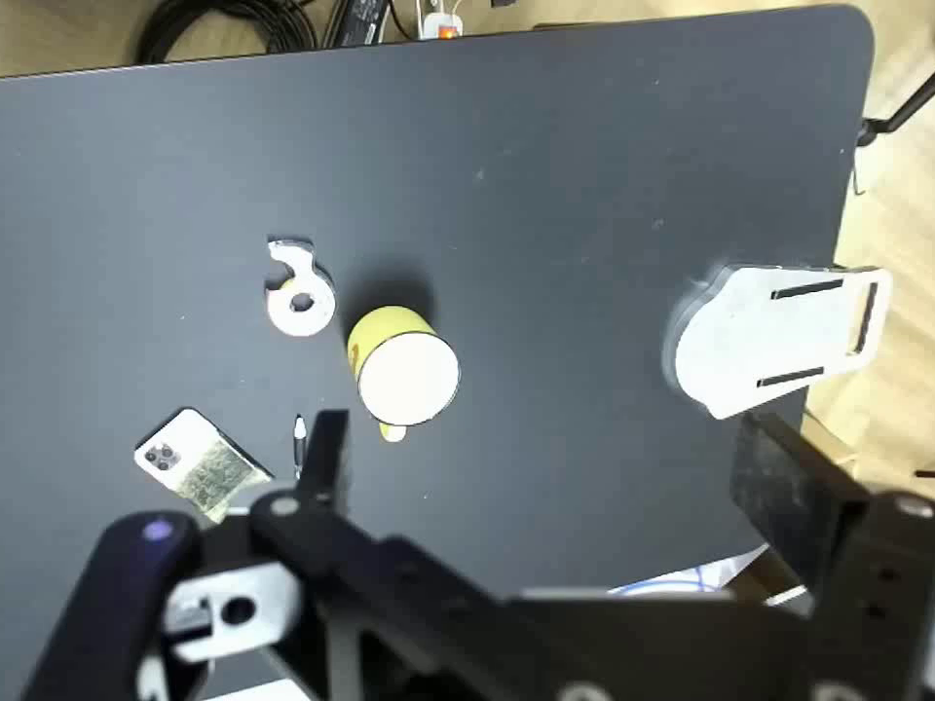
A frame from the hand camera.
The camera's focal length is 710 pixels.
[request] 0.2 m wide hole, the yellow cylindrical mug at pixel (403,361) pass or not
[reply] Yep.
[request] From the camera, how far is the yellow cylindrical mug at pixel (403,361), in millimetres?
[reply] 633 mm.
